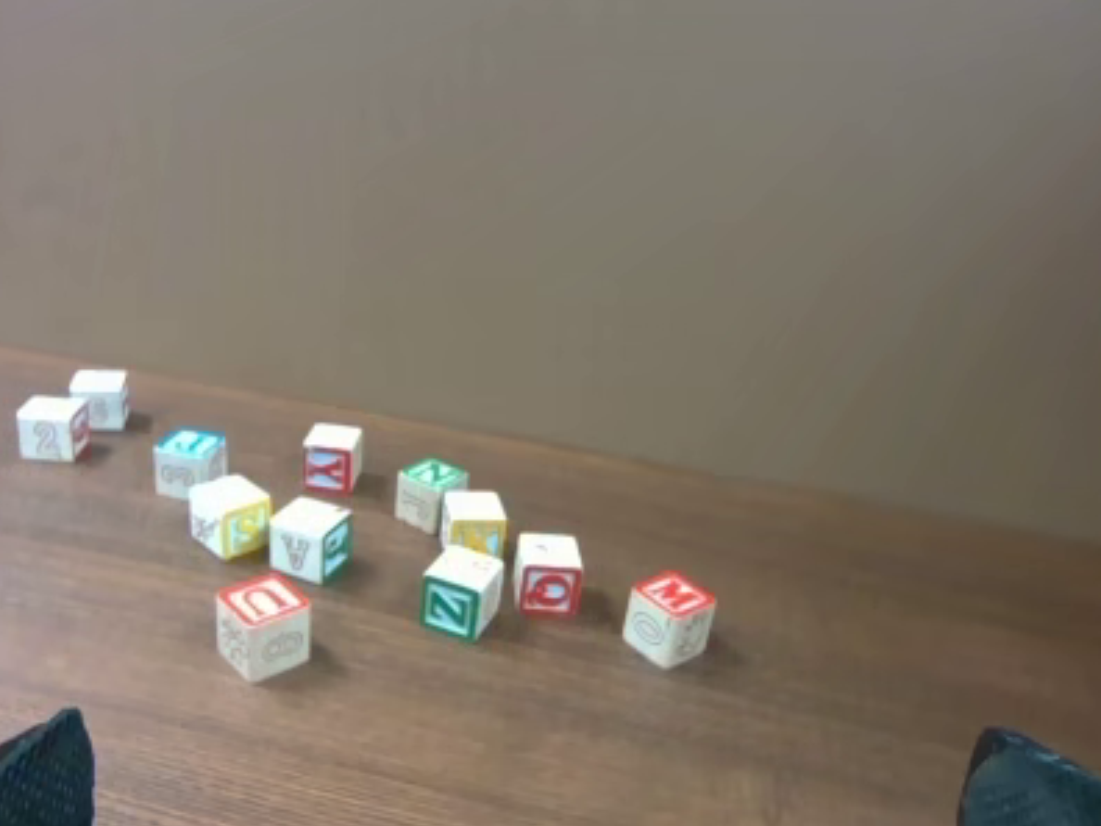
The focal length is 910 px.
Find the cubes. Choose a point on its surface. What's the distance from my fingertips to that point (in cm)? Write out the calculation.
Where the fingertips would meet: pixel (526, 770), depth ≈ 9.5 cm
Cubes: pixel (262, 624), depth ≈ 37.6 cm
Forward = object depth − fingertip depth = 37.6 − 9.5 = 28.1 cm
Right of the fingertips ≈ -11.0 cm
Down from the fingertips ≈ 4.2 cm
Total distance = √(forward² + right² + down²) = √(28.1² + (-11.0)² + 4.2²) = 30.5 cm
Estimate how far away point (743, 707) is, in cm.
40.9
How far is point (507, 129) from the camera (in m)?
0.568
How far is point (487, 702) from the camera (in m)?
0.391
